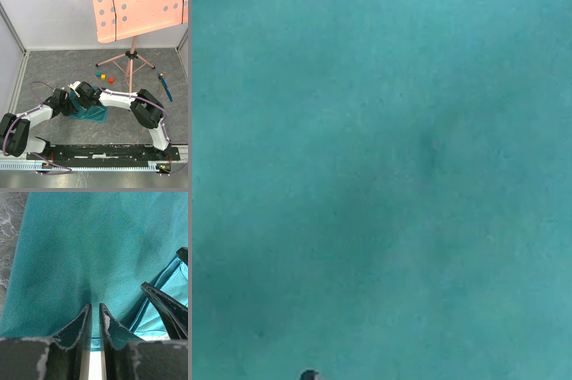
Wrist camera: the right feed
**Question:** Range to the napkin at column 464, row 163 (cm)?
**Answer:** 17.0 cm

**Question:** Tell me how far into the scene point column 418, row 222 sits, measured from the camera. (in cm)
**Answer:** 16.9 cm

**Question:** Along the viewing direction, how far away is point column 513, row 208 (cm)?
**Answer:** 17.5 cm

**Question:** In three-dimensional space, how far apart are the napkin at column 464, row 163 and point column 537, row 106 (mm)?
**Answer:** 17 mm

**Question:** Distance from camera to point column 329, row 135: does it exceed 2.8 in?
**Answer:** Yes

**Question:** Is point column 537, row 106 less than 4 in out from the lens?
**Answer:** No

